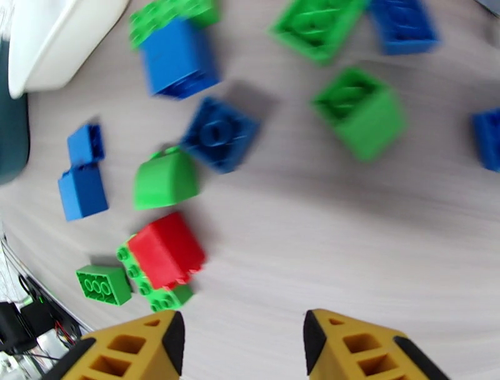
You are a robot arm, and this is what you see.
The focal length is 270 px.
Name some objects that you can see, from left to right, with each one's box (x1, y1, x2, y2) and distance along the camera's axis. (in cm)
- blue toy brick: [58, 164, 108, 221], 17.9 cm
- blue toy brick: [68, 124, 105, 166], 18.2 cm
- green toy brick: [76, 265, 131, 306], 19.2 cm
- green toy brick: [117, 243, 193, 312], 17.5 cm
- red toy brick: [128, 212, 206, 290], 15.0 cm
- green toy brick: [129, 0, 220, 49], 13.3 cm
- green toy brick: [134, 146, 199, 210], 14.0 cm
- blue toy brick: [141, 17, 219, 99], 12.3 cm
- blue toy brick: [180, 97, 259, 174], 13.9 cm
- green toy brick: [270, 0, 368, 64], 11.1 cm
- green toy brick: [312, 68, 406, 161], 10.0 cm
- blue toy brick: [369, 0, 440, 55], 9.1 cm

